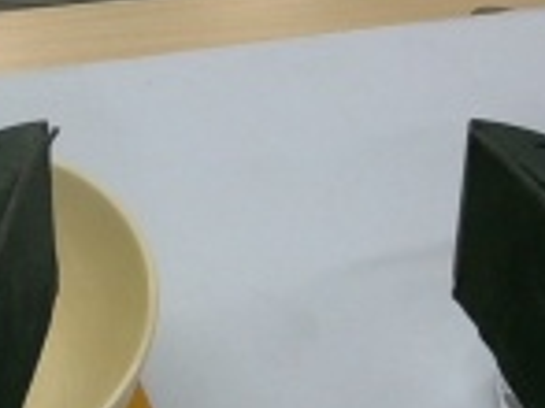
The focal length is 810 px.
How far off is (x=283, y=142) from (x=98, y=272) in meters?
0.16

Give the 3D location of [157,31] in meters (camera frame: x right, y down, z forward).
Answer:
(-0.070, -0.105, 0.479)

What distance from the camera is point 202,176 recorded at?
357 millimetres

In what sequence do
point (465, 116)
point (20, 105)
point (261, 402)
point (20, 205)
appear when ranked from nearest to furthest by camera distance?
point (20, 205) < point (261, 402) < point (20, 105) < point (465, 116)

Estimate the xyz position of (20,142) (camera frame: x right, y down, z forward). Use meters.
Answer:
(-0.030, -0.007, 0.094)

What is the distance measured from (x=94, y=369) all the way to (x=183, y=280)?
0.07 metres

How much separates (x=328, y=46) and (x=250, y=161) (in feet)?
0.40

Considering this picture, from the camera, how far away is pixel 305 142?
0.39 meters

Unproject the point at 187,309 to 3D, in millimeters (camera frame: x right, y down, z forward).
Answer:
(-32, 39, 301)

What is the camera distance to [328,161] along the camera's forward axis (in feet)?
1.25

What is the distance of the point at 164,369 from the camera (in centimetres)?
28.0

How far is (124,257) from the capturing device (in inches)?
9.08

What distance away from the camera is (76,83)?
0.39 metres

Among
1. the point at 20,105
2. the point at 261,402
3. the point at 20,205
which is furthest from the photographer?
the point at 20,105

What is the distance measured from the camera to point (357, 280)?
0.33m

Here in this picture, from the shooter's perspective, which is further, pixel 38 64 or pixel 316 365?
pixel 38 64

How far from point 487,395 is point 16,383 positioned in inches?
9.42

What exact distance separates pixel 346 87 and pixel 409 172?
7.2cm

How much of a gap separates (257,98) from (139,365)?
0.24m

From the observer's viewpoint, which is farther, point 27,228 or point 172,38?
point 172,38

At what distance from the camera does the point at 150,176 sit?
13.84 inches

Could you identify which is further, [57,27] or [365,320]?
[57,27]

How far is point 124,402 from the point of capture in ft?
0.64
